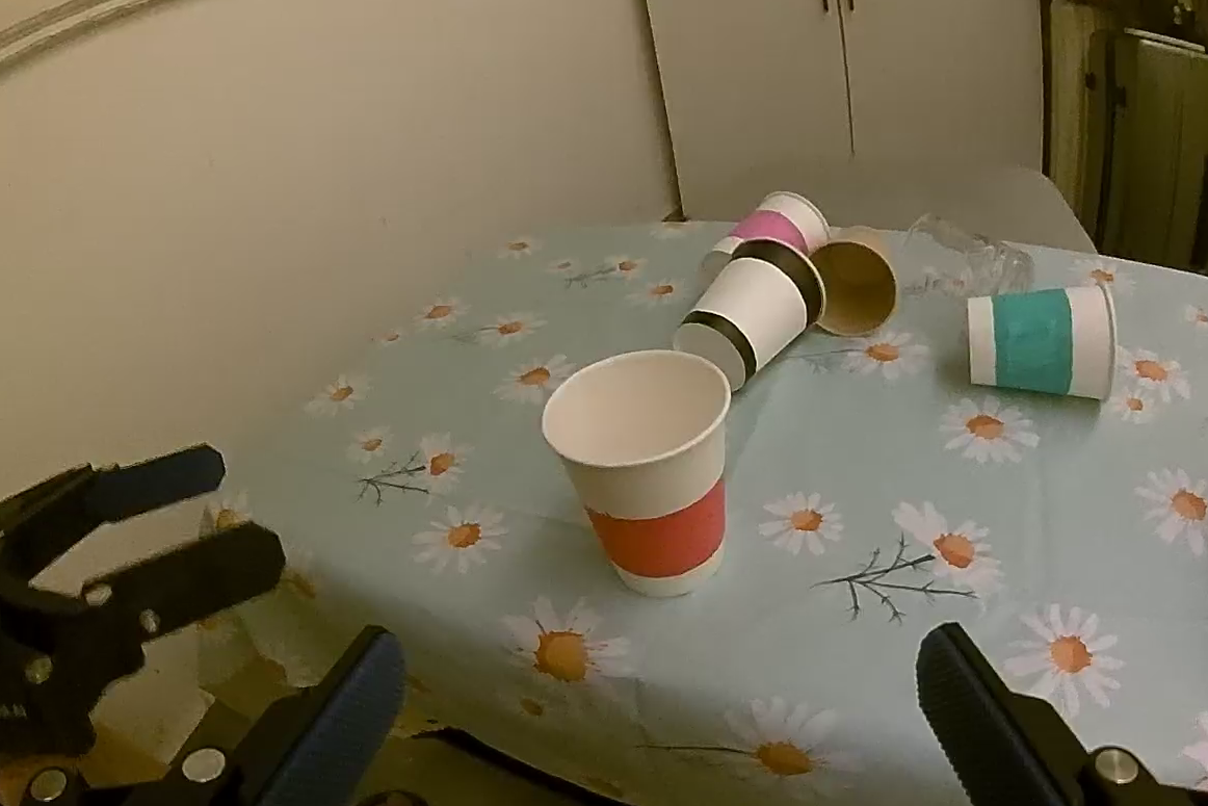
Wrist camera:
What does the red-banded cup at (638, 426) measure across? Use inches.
Something like 2.4 in.
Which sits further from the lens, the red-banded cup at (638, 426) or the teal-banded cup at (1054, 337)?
It's the teal-banded cup.
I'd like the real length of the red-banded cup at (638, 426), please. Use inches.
I'd put the red-banded cup at (638, 426) at 4.0 in.
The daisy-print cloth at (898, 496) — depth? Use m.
Roughly 0.304 m from the viewpoint.
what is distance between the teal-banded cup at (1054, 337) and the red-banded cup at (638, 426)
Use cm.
About 24.3 cm.
